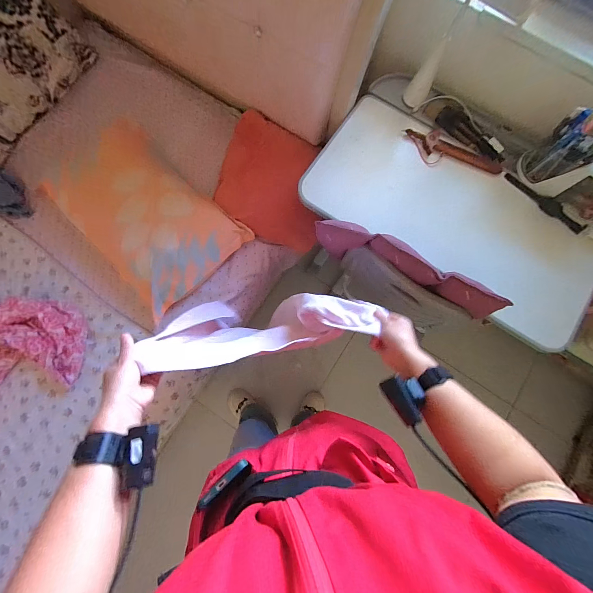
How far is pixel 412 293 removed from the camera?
2.278ft

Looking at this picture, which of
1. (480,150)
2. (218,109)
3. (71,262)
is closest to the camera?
(480,150)

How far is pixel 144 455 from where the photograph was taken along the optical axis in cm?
34.8

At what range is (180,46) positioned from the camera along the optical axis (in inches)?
33.44

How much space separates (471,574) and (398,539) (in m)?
0.045

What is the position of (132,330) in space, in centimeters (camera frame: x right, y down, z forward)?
(-51.6, 10.5, 89.2)

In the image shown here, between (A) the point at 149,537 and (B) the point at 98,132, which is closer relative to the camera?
(B) the point at 98,132

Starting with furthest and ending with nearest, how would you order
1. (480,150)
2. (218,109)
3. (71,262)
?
(218,109) → (71,262) → (480,150)

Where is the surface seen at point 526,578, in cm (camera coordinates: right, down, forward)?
(14.4, 17.6, 17.7)

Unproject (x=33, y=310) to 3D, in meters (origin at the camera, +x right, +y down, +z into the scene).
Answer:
(-0.763, 0.040, 0.825)

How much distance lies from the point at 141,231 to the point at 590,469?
1.903m

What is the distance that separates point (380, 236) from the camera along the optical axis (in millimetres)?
682

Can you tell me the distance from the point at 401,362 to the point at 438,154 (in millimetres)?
636

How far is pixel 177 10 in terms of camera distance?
2.505 ft

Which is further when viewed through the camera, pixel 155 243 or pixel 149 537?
pixel 149 537

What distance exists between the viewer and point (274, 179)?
89.5 centimetres

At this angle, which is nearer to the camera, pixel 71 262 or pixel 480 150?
pixel 480 150

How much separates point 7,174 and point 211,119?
2.286 ft

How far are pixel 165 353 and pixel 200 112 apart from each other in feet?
3.028

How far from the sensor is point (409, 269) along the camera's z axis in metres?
0.675

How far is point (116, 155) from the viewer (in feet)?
3.103

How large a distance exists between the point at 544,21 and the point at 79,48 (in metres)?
1.617

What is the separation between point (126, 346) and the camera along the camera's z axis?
44.0 centimetres
